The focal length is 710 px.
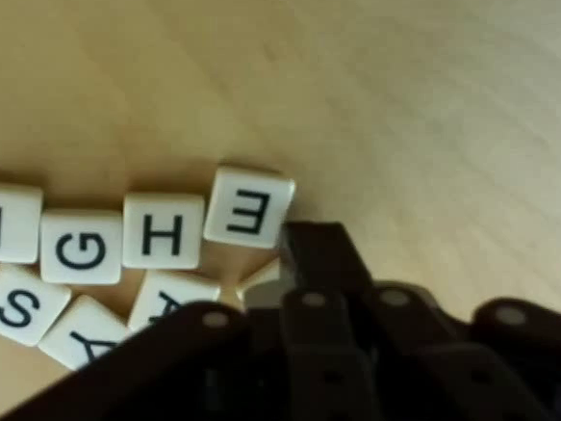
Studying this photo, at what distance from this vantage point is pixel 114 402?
0.321 feet

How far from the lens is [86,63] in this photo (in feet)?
0.474

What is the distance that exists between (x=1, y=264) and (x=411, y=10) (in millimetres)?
109

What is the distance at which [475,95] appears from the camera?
16.9 cm

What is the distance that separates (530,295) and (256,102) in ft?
0.318

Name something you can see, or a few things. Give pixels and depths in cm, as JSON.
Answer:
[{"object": "half-hidden tile", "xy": [261, 276], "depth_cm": 18.0}]

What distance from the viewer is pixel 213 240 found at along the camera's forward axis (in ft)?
0.553

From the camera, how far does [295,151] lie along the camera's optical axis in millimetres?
166

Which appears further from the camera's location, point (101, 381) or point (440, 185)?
point (440, 185)

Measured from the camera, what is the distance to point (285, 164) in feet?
0.547

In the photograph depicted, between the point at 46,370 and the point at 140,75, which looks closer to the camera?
the point at 140,75

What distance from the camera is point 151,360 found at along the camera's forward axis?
0.354 ft

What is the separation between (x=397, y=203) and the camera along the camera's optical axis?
17.9cm

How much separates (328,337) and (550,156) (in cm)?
9.2

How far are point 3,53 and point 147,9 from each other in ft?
0.103

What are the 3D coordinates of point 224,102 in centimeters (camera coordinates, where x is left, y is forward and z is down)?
(1.3, 15.6, -2.4)

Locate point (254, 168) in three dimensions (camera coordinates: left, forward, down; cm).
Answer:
(0.6, 16.6, -1.0)

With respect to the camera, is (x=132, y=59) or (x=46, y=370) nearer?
(x=132, y=59)
